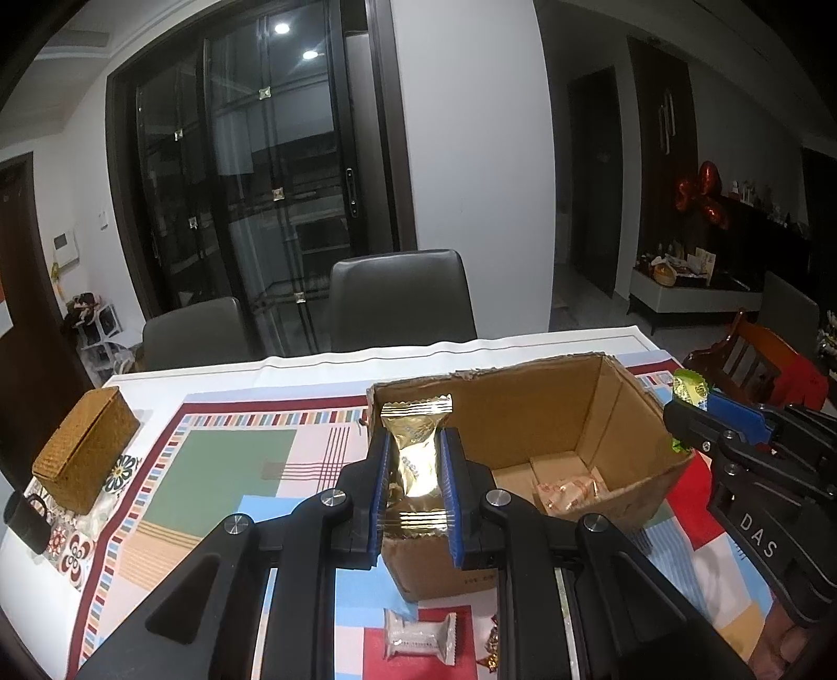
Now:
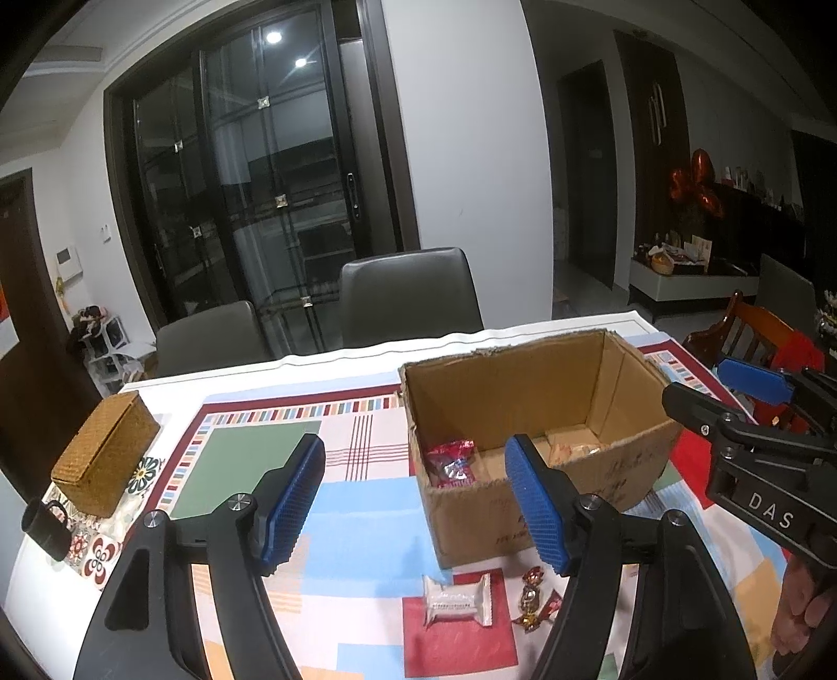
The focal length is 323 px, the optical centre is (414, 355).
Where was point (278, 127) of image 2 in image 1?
[279, 119]
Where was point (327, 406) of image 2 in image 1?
[304, 414]
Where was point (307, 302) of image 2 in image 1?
[301, 298]
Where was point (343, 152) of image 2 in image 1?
[344, 146]
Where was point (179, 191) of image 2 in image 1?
[177, 180]
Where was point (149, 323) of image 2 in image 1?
[142, 312]
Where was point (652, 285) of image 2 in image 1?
[653, 296]
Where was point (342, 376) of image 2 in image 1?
[323, 382]
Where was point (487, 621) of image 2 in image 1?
[449, 660]
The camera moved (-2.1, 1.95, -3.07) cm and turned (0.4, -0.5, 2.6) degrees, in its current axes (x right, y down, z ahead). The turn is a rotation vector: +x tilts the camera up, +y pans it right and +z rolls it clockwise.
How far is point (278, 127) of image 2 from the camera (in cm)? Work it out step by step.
Same point in image 1: (279, 119)
Lens distortion: too large to triangulate
Estimated depth: about 104.6 cm
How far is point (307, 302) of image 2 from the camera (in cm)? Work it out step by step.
Same point in image 1: (301, 298)
Lens distortion: small
Corrected for the turn = (301, 298) rotated by (-0.4, 0.5, -2.6) degrees = (302, 306)
Disparity in x = 302 - 307 = -5 px, too small to triangulate
Estimated depth: about 150.7 cm
